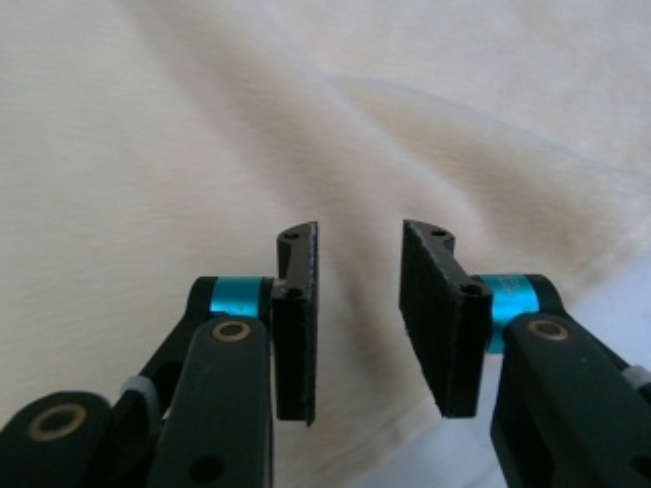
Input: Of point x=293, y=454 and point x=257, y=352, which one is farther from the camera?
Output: point x=293, y=454
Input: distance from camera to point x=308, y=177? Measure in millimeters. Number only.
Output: 142
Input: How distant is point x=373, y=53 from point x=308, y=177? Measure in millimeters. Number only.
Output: 58
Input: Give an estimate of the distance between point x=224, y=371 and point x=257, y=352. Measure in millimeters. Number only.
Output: 6
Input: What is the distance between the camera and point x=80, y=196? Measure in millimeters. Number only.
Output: 137
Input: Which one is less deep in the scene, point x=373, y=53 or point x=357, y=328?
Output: point x=357, y=328
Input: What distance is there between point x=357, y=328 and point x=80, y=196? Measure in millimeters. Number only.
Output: 95
